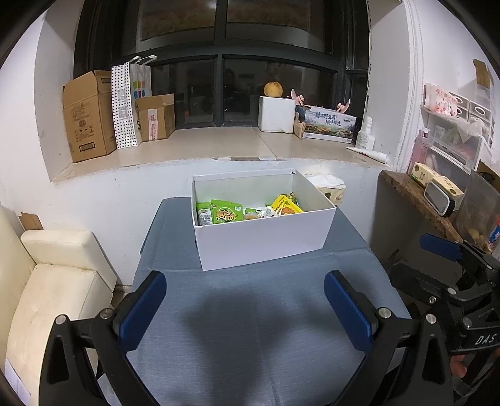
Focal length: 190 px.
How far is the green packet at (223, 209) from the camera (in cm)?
45.7
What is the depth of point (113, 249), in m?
0.70
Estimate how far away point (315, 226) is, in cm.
38.2
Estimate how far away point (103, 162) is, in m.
0.57
